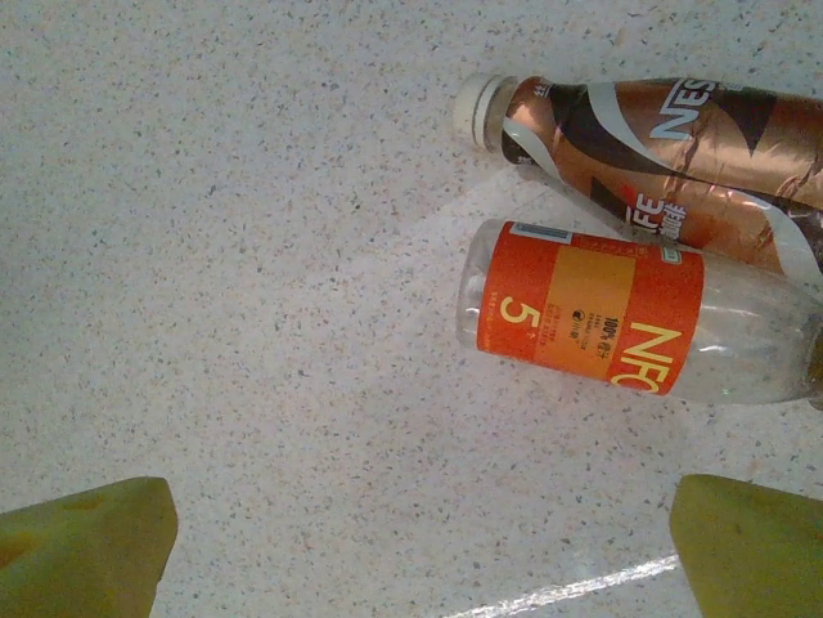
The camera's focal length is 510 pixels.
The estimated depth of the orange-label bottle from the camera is 184mm.
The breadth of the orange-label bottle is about 53mm.
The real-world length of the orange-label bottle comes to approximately 74mm.
